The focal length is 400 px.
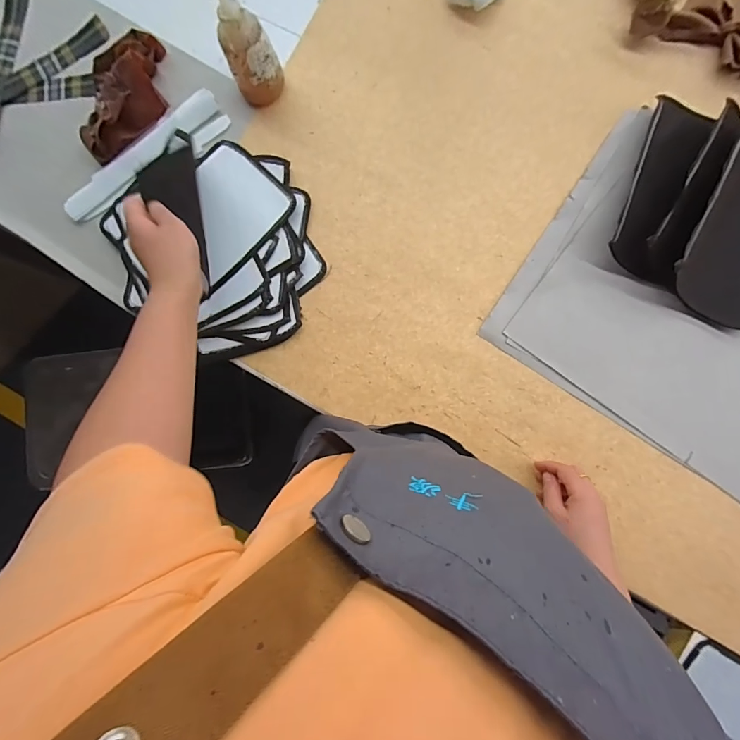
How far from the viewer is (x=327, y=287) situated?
0.547 metres

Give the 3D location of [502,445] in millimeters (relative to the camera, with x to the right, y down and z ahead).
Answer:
(168, 96, 509)

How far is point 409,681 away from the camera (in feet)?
0.451

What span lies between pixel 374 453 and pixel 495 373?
31.6 cm

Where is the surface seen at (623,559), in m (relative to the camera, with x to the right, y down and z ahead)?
(0.308, 0.231, 0.488)

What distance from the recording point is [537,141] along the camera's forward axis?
0.538m

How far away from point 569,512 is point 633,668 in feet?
0.860

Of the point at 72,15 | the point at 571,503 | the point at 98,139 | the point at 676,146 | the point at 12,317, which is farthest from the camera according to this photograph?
the point at 12,317

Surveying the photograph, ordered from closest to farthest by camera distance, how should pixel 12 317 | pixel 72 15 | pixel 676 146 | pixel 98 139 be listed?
pixel 676 146 → pixel 98 139 → pixel 72 15 → pixel 12 317

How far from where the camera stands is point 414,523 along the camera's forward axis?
19.0 centimetres

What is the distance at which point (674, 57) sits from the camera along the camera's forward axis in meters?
0.516

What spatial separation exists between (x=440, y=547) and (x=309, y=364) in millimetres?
382

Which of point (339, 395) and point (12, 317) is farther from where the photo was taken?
point (12, 317)

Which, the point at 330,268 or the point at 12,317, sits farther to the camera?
the point at 12,317

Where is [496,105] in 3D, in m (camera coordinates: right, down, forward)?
(0.170, -0.356, 0.540)

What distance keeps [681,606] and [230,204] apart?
0.760 meters

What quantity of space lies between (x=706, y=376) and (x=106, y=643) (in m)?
0.625

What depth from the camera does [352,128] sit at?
559 mm

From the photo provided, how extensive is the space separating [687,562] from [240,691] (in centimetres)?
57.2

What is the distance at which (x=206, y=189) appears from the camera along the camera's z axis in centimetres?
54.8

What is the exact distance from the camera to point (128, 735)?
0.098 meters

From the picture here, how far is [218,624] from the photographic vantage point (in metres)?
0.124

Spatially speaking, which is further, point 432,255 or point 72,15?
point 72,15
